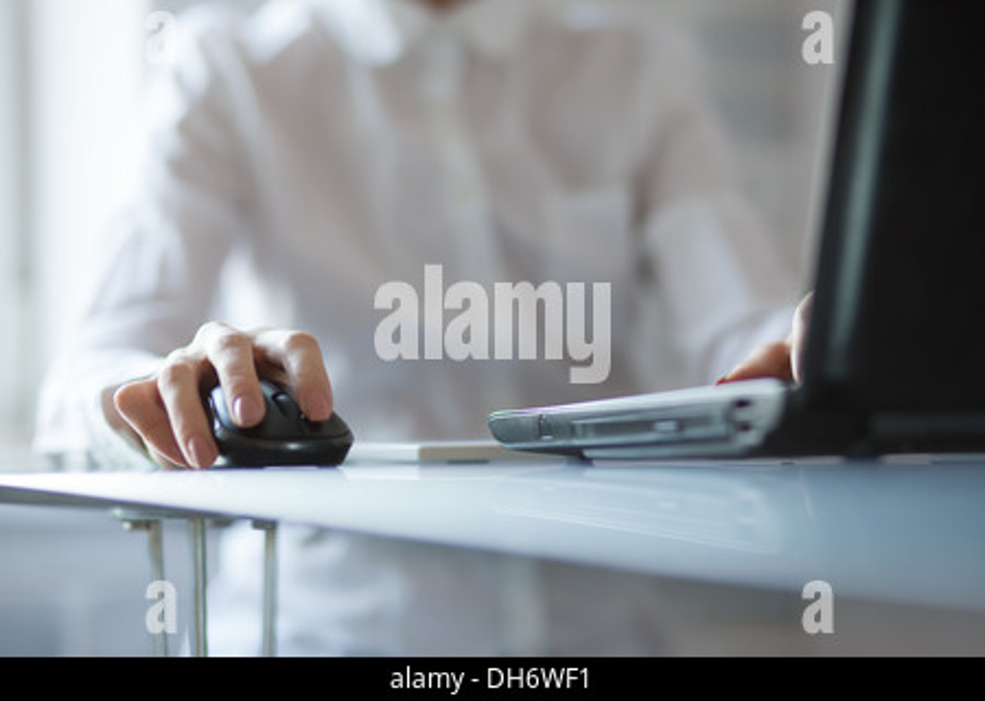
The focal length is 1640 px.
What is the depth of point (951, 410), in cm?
64.0
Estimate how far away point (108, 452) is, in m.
0.889
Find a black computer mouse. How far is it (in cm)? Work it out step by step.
Pixel: (276, 432)
Edge pixels: (211, 421), (351, 445)
Apparent size = √((351 - 211)² + (445 - 421)²) = 142 px
Real size ≈ 7.0 cm
Distance = focal length · real size / apparent size = 1640 · 7.0 / 142 = 80.8 cm
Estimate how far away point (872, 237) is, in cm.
62.7
